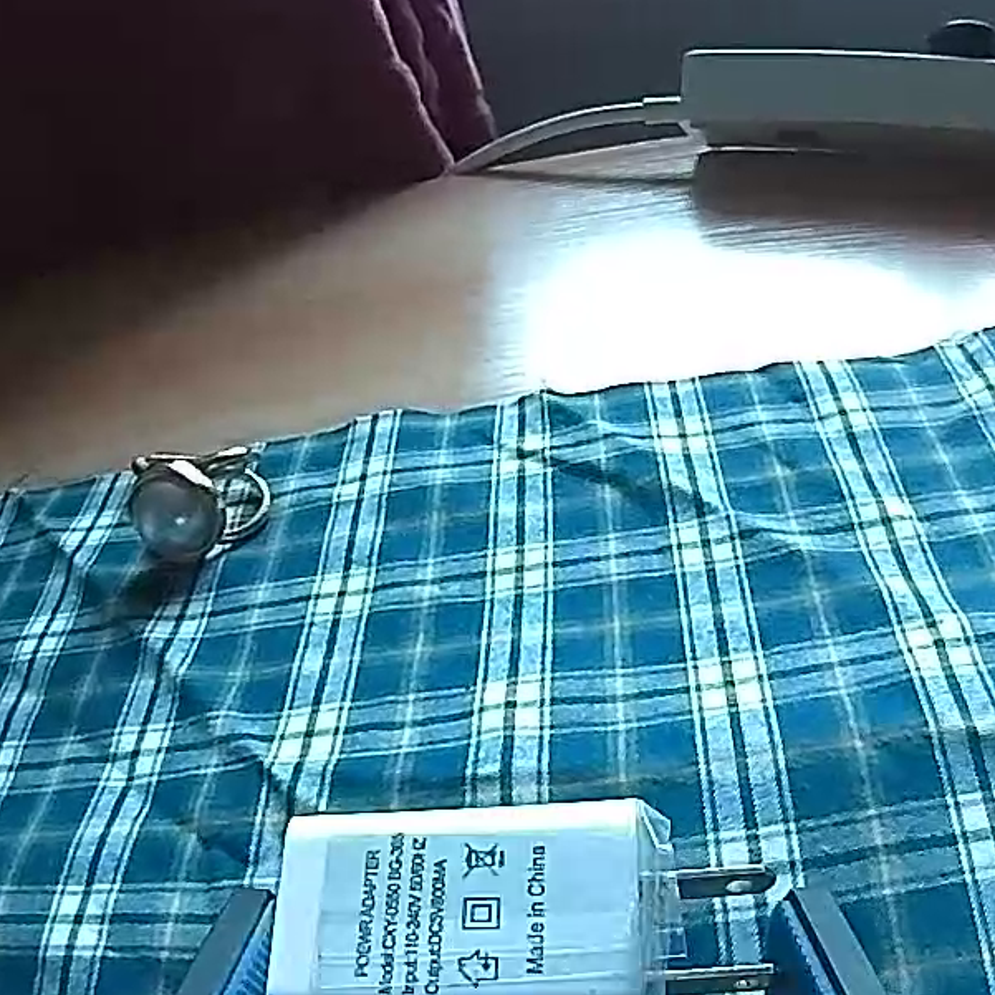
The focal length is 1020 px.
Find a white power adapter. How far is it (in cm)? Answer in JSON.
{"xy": [427, 931], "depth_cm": 10.7}
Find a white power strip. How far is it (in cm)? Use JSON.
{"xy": [740, 95], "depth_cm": 32.5}
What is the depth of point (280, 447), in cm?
25.8
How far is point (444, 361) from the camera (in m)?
0.278
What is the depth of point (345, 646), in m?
0.202
